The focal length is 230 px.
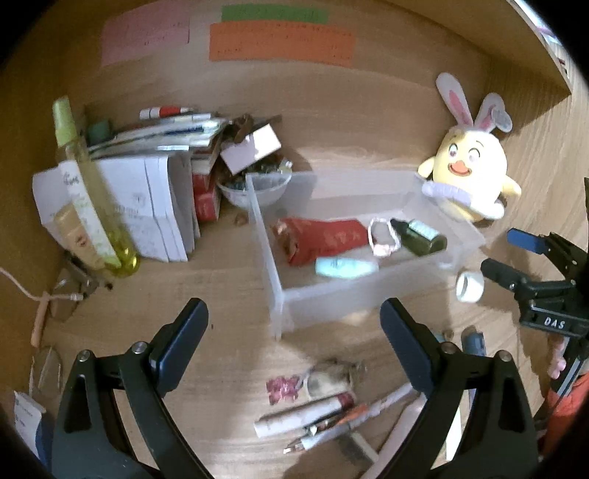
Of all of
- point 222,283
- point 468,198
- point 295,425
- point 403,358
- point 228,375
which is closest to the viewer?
point 403,358

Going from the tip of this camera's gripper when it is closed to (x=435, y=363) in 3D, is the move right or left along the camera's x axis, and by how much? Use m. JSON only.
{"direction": "right", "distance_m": 0.048}

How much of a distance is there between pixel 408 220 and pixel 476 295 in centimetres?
17.1

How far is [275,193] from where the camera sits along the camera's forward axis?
0.901 ft

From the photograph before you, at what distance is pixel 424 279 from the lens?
21.3 centimetres

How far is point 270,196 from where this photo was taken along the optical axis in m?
0.276

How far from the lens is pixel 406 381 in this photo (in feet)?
0.533

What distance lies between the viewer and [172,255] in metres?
0.240

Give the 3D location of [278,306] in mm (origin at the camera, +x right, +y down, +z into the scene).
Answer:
(-11, 45, 146)

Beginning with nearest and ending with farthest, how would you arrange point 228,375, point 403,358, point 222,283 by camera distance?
point 403,358
point 228,375
point 222,283

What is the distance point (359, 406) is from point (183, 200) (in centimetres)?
25.8

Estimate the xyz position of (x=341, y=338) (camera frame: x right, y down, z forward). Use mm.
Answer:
(45, 96, 199)

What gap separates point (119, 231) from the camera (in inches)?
8.14

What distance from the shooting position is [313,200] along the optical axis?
29.7 centimetres

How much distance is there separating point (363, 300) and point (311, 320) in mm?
50

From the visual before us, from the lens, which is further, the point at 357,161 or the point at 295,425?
the point at 357,161

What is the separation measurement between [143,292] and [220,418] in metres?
0.162

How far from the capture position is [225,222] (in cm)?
30.7

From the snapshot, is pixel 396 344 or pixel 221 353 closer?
pixel 396 344

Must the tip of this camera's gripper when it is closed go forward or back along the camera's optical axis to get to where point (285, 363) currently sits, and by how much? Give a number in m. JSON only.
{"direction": "forward", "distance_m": 0.048}

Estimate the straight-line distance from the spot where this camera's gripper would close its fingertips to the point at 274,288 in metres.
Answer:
0.020

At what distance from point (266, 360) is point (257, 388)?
2.8 cm

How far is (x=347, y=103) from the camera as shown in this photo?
12.10 inches

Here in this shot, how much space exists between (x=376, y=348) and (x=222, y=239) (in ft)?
0.729

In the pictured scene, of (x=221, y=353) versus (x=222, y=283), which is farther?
(x=222, y=283)

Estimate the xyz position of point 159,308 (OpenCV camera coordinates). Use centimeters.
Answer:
(-14.3, 7.5, 20.2)

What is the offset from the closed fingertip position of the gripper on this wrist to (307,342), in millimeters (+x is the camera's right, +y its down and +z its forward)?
(12, 62, 63)
